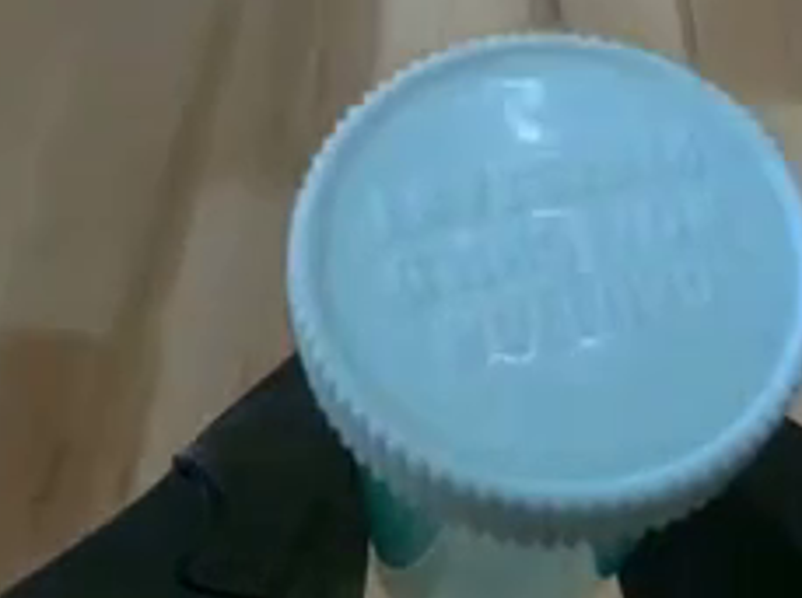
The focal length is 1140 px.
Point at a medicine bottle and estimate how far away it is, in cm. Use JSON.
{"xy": [551, 274], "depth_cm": 6.1}
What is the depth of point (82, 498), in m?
0.252
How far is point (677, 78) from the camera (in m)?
0.066
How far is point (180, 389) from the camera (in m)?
0.268
